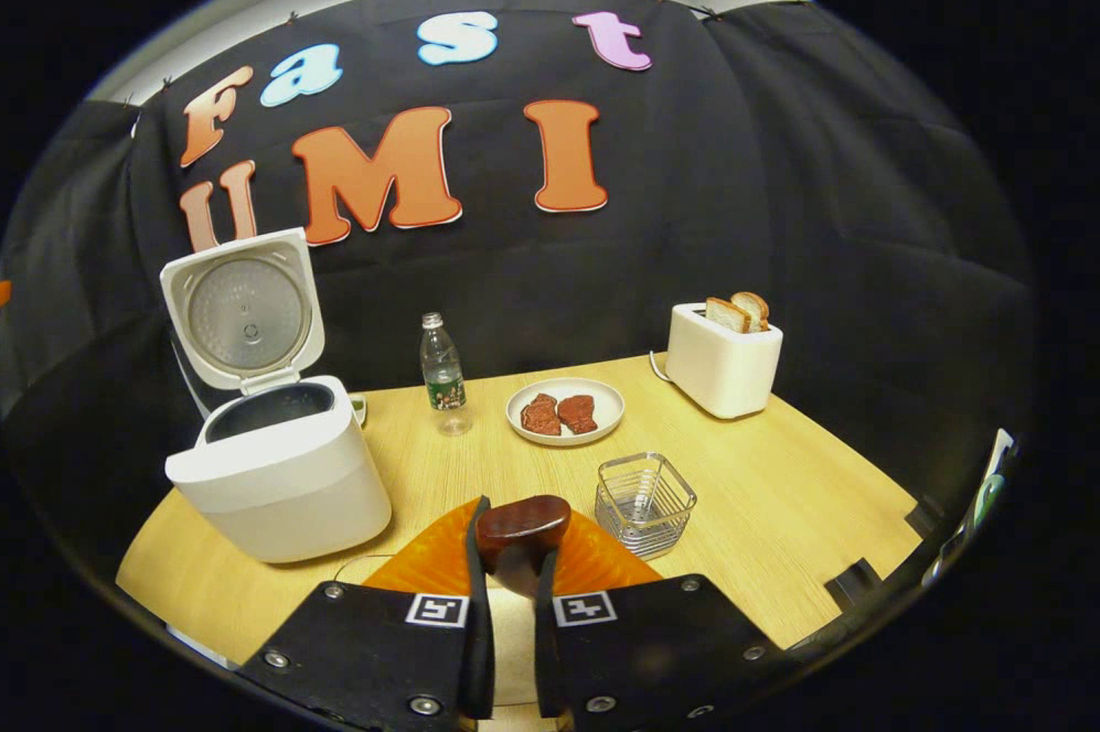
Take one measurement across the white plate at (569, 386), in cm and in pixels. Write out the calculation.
Physical size ~ 20.5 cm
Edge pixels: (504, 411), (623, 411)
Size in the image = 623 - 504 = 119 px
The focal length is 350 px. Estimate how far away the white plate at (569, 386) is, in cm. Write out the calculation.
Distance = focal length * physical size / size in the image = 350 * 20.5 / 119 = 60.3 cm
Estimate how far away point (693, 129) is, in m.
0.622
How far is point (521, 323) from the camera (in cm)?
78.3
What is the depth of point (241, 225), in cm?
63.3
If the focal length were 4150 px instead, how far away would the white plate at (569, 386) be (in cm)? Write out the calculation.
Distance = focal length * physical size / size in the image = 4150 * 20.5 / 119 = 714.9 cm
